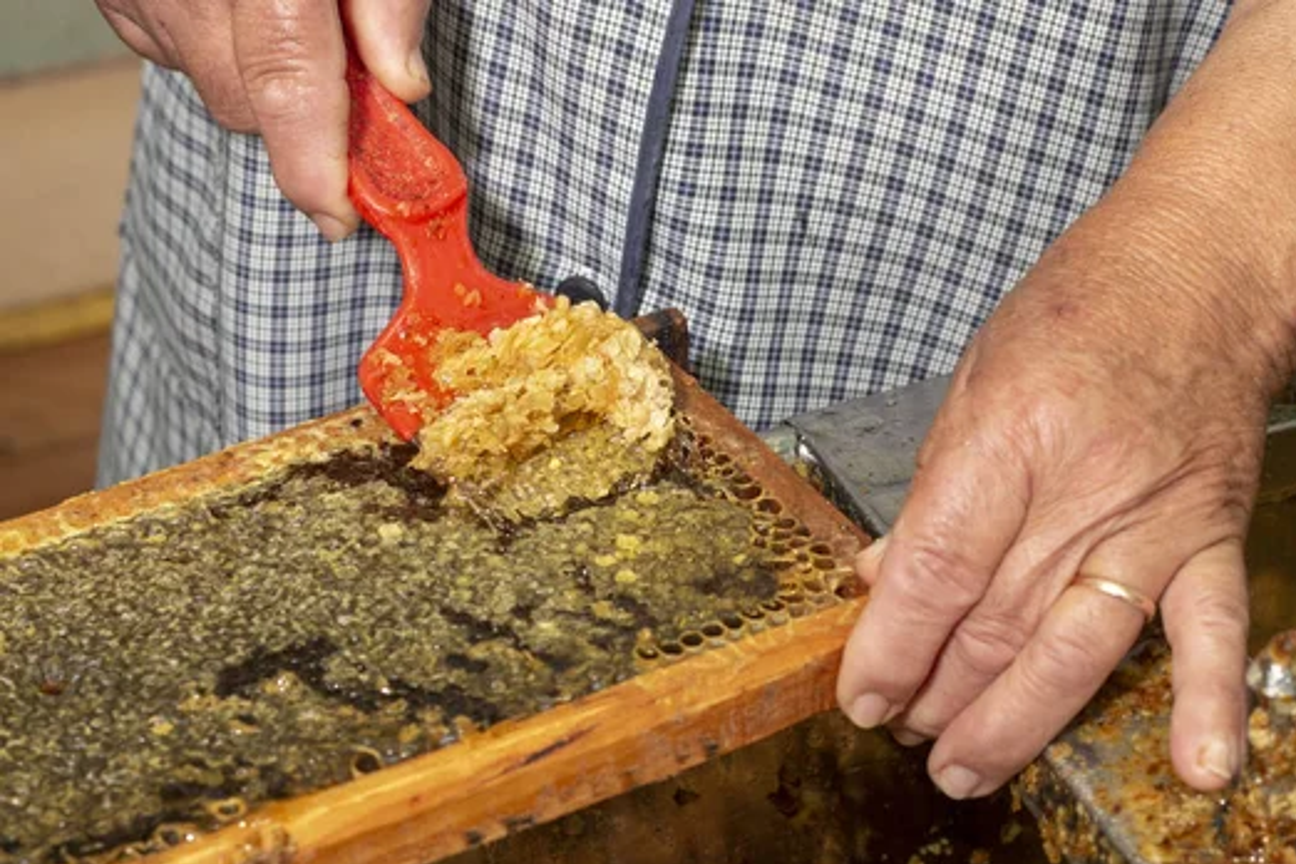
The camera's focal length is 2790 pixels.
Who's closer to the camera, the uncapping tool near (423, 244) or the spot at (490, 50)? uncapping tool near (423, 244)
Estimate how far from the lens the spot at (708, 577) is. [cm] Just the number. 83.2
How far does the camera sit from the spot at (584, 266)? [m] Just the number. 1.064
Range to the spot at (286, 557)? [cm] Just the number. 83.5
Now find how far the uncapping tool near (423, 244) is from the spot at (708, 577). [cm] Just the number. 15.1
